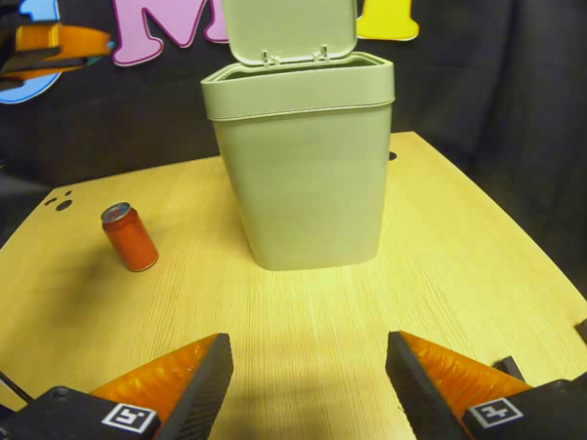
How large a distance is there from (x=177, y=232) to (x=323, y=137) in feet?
1.192

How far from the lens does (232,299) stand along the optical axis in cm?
40.1

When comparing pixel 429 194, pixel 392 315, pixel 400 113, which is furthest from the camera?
pixel 400 113

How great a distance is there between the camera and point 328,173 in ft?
1.059

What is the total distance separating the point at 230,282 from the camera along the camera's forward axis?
0.426 m

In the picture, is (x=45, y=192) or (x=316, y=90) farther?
(x=45, y=192)

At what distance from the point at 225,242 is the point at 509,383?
1.520 feet

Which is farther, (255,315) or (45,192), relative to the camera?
(45,192)

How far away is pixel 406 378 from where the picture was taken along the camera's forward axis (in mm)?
110

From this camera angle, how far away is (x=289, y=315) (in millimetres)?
367

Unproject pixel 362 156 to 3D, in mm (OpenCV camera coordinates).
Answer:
(71, -73, 309)

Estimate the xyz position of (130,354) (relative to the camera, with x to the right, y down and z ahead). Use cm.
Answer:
(-21.1, 19.9, 33.1)

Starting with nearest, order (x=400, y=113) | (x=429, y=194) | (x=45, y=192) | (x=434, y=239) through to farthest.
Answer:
(x=434, y=239), (x=429, y=194), (x=400, y=113), (x=45, y=192)

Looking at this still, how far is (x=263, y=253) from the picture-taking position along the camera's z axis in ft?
1.356

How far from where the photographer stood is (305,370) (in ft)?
0.993

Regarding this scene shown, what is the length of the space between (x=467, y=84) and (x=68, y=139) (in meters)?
1.036

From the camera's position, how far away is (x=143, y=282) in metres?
0.442

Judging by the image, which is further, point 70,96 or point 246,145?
point 70,96

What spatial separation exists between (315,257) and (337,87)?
0.804ft

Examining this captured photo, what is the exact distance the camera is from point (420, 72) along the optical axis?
0.606 metres

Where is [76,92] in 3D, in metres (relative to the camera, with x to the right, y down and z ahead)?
(-0.508, -0.328, 0.540)

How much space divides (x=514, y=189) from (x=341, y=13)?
26.07 inches

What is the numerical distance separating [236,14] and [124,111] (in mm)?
415
